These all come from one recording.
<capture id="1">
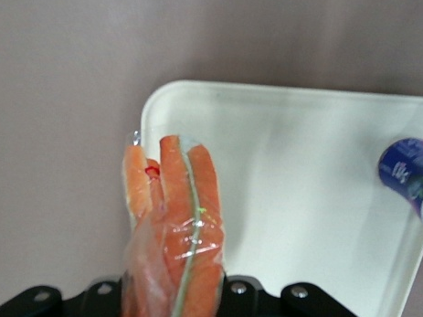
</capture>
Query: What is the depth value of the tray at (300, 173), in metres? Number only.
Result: 0.309
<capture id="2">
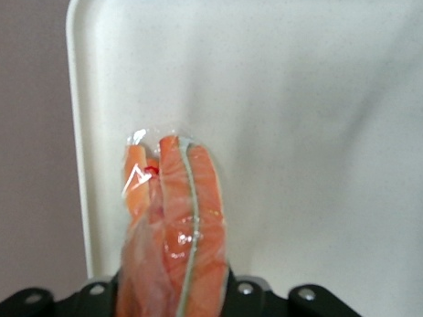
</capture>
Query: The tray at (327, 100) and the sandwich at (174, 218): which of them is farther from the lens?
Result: tray
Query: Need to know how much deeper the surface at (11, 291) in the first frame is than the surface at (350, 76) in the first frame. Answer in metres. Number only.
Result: 0.063
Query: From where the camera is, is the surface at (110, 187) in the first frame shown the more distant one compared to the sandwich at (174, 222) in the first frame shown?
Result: yes
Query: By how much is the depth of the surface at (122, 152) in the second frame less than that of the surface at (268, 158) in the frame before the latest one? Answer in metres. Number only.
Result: 0.116
